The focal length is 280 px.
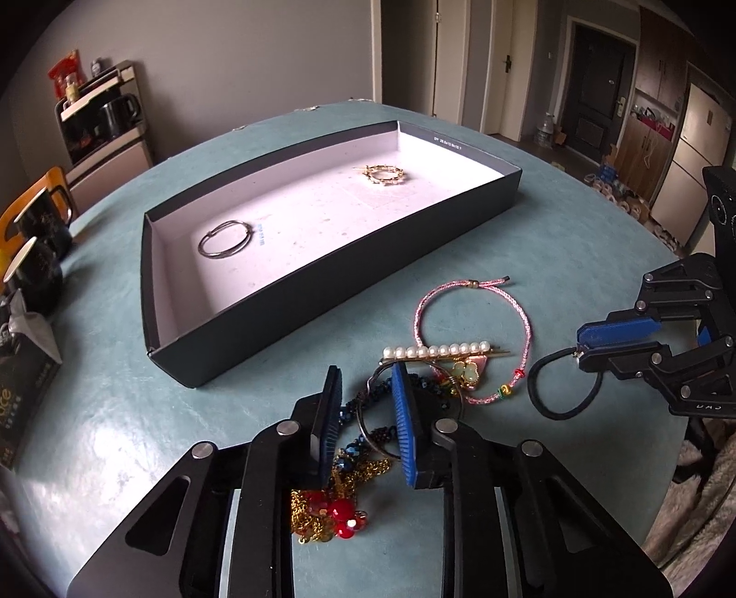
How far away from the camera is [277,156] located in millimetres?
238

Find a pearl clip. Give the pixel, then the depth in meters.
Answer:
(435,351), 0.137 meters

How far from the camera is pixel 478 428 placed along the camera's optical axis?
0.387 feet

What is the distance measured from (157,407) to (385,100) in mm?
2490

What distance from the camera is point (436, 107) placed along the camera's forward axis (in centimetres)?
200.7

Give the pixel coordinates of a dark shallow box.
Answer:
[414,258]

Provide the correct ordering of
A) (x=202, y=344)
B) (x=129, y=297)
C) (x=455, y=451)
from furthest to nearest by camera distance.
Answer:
(x=129, y=297), (x=202, y=344), (x=455, y=451)

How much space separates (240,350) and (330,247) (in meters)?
0.096

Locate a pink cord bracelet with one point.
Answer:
[479,322]

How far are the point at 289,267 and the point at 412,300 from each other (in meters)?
0.084

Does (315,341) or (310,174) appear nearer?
(315,341)

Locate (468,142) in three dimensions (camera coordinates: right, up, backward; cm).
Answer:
(15.0, 24.0, -35.3)

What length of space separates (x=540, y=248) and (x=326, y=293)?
175 mm

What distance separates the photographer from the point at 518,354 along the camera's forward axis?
14.1 cm

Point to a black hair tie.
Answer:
(561, 387)

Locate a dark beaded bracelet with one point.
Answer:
[368, 405]

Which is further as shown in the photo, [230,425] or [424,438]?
[230,425]

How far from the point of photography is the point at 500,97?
228.2 cm

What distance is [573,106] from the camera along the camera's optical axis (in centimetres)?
229.0

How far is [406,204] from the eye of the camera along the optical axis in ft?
0.754

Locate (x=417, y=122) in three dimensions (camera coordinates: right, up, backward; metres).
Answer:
(0.086, 0.317, -0.416)

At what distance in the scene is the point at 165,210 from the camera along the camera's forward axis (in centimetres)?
19.6

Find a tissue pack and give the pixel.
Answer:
(23, 391)
